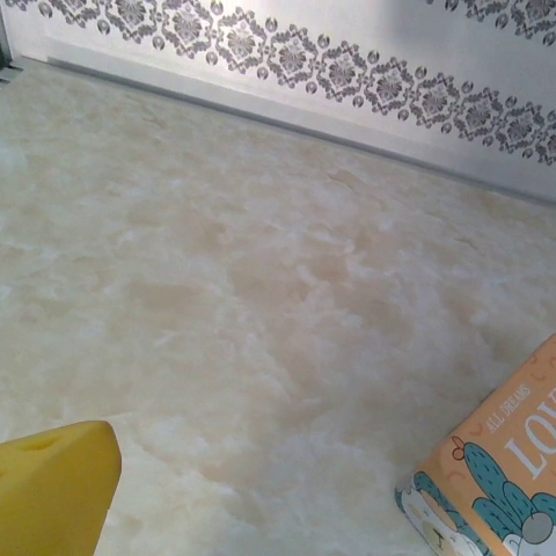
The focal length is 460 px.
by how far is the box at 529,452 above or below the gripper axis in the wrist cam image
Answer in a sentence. In the eye-in-hand camera, the up/down gap between the gripper's aim and the box at 529,452 is 144 millimetres down.
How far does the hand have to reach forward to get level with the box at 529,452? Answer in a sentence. To be level with the box at 529,452, the gripper must still advance 135 millimetres.
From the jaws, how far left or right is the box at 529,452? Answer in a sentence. The sideways correction needed to align the end effector with the box at 529,452 is 117 millimetres to the right.
